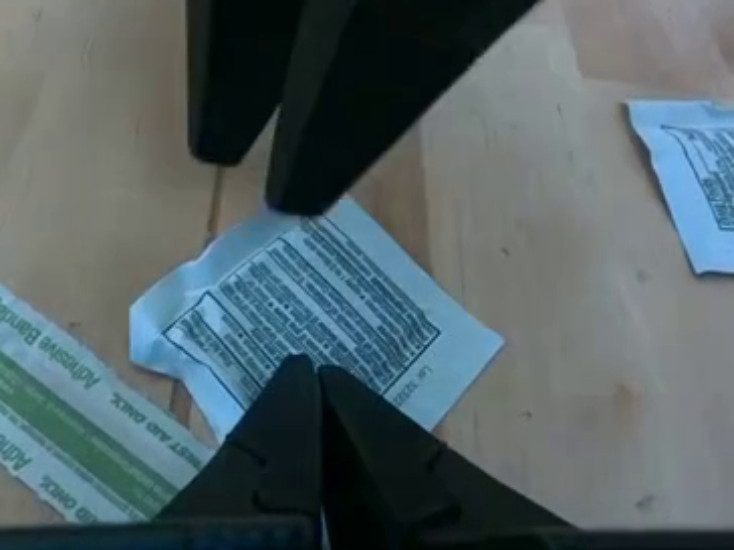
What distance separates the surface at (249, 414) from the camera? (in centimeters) 8.3 cm
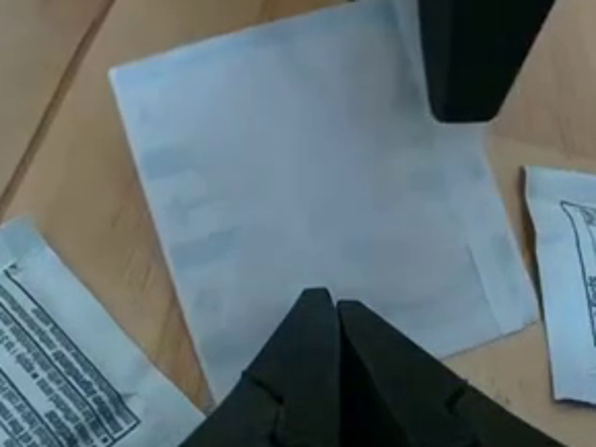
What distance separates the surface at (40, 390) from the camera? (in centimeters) 9.6 cm
